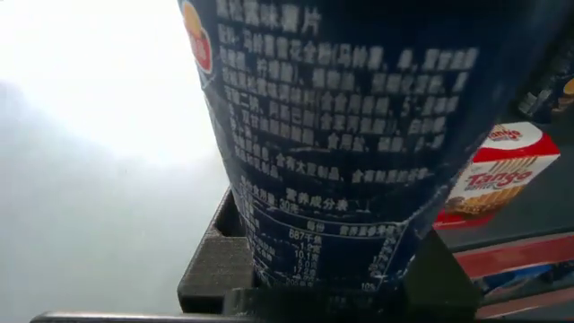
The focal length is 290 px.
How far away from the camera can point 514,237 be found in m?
0.374

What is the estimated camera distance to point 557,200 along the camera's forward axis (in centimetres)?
42.5

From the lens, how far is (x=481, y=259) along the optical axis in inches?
14.29

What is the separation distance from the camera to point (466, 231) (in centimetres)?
37.0

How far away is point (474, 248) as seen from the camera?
0.357m
